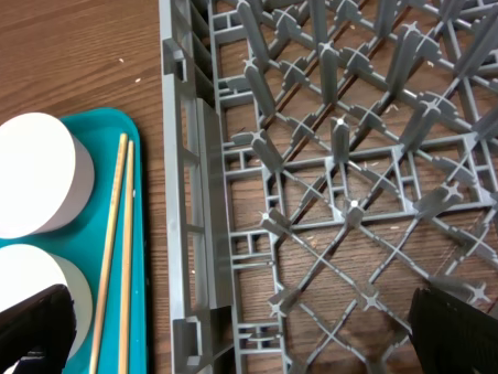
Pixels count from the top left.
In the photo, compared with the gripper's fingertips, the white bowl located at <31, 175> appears higher.
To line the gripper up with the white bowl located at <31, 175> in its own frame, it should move 21.5 cm left and 8.0 cm down.
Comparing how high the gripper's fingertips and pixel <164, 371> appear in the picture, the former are higher.
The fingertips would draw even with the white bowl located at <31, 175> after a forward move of 25.2 cm.
